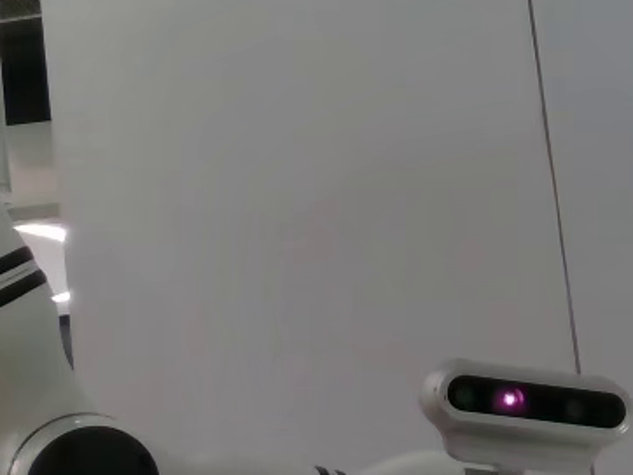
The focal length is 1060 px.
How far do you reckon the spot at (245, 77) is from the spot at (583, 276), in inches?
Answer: 11.7 inches
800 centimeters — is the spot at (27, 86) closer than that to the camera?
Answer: yes
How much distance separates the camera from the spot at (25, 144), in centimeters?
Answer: 413.4 centimeters
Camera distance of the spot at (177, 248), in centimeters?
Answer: 81.0 centimeters
